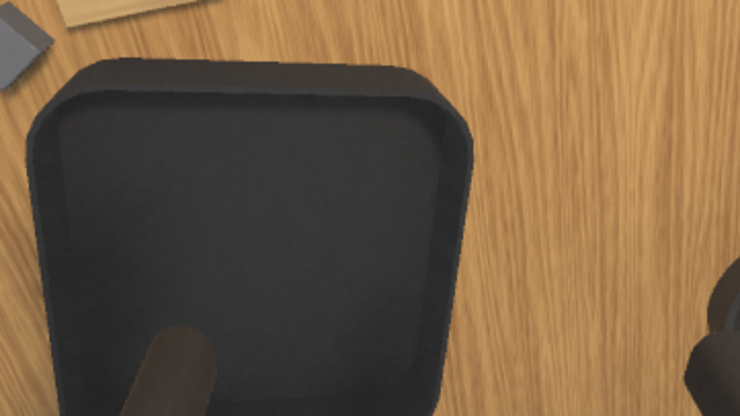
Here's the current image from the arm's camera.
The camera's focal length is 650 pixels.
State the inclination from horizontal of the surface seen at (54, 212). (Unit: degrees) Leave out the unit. 90
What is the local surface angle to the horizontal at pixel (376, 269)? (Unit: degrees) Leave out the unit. 0
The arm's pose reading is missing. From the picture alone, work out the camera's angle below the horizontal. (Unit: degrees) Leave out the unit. 61
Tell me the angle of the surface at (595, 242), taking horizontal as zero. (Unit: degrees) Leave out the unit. 0
